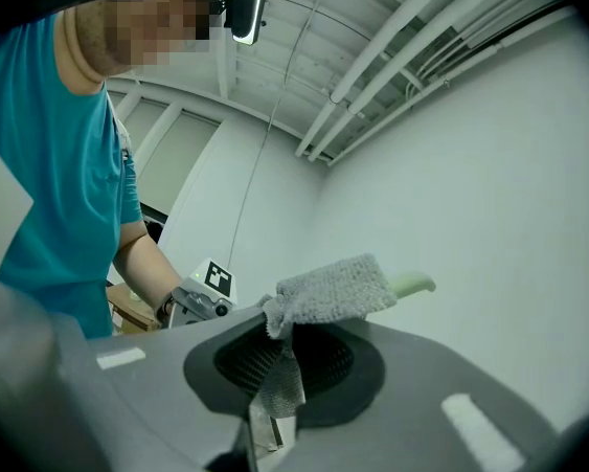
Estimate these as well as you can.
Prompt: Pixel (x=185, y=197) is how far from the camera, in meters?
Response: 1.536

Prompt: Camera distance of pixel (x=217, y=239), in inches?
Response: 64.3

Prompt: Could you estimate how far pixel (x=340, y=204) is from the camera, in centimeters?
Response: 138.2

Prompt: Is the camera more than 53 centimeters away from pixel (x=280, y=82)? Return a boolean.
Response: true

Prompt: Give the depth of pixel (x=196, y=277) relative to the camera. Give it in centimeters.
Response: 20.4

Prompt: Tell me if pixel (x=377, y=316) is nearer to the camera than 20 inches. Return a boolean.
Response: false

